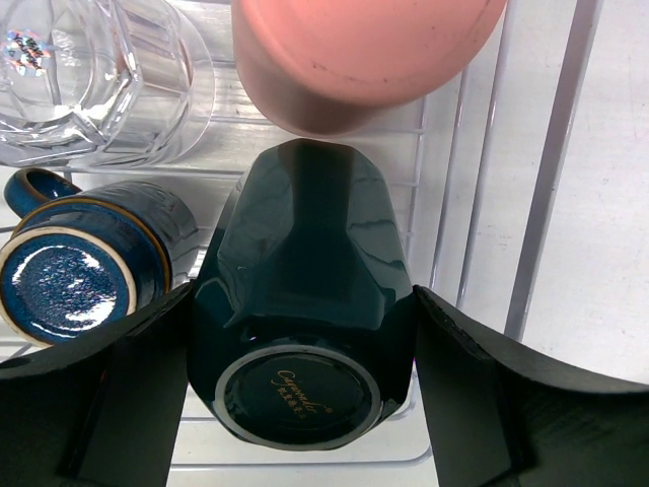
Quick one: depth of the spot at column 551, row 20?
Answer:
Close to 0.223 metres.
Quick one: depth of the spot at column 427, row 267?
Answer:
Close to 0.265 metres.
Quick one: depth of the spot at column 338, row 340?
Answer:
Close to 0.098 metres.
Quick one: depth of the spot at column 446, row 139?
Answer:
Close to 0.240 metres.
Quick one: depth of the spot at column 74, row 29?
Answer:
Close to 0.115 metres.
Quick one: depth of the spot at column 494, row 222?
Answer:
Close to 0.258 metres.
